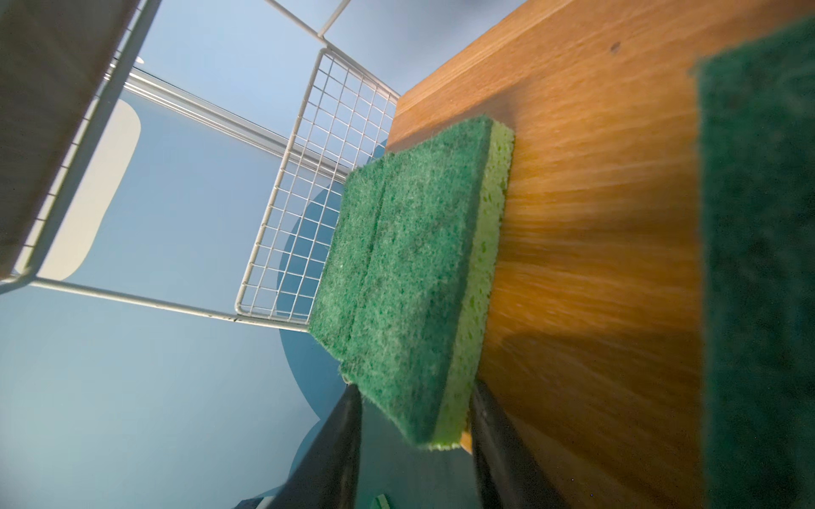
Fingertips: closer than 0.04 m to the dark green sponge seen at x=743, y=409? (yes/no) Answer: no
